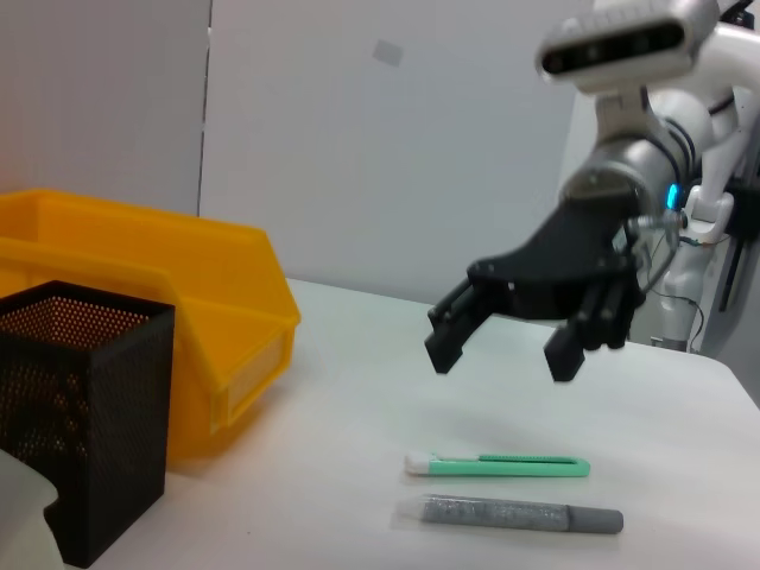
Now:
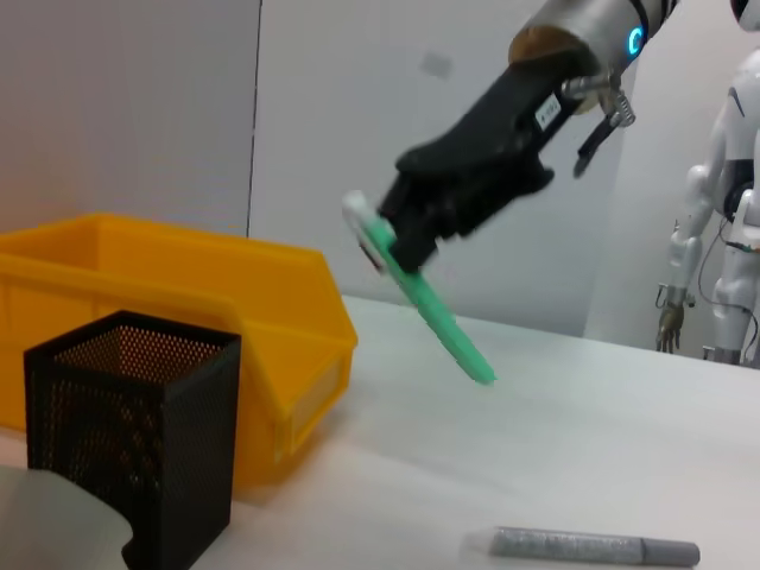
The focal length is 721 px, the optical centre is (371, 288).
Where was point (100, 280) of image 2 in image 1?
[33, 251]
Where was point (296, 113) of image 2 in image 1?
[247, 95]
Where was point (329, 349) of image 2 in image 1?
[271, 326]
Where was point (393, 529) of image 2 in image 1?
[328, 498]
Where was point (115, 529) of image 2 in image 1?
[36, 488]
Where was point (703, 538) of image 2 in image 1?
[628, 507]
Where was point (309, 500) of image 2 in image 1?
[245, 472]
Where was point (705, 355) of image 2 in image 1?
[653, 344]
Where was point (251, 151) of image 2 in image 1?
[201, 133]
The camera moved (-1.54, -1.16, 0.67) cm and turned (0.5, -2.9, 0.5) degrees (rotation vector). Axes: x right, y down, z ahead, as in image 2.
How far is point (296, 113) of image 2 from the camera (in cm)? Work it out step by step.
Same point in image 1: (247, 95)
Lens distortion: small
Without the rotation = (247, 95) rotated by (-0.5, 2.9, -0.5) degrees = (283, 104)
Disparity in x = 283 - 296 = -13 px
Pixels from centre = 283 - 371 = -88 px
Depth = (focal length * move right - pixels from centre * move ahead) / disparity = (721 * (-1.54) - (-88) * 0.67) / (-13) = (-1110.34 - (-58.96)) / (-13) = -1051.38 / (-13) = 80.9 cm
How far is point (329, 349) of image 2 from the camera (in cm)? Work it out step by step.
Same point in image 1: (271, 326)
Lens distortion: small
Without the rotation = (271, 326) rotated by (-0.5, 2.9, -0.5) degrees = (308, 333)
Disparity in x = 308 - 329 = -21 px
Pixels from centre = 308 - 371 = -63 px
Depth = (focal length * move right - pixels from centre * move ahead) / disparity = (721 * (-1.54) - (-63) * 0.67) / (-21) = (-1110.34 - (-42.21)) / (-21) = -1068.13 / (-21) = 50.9 cm
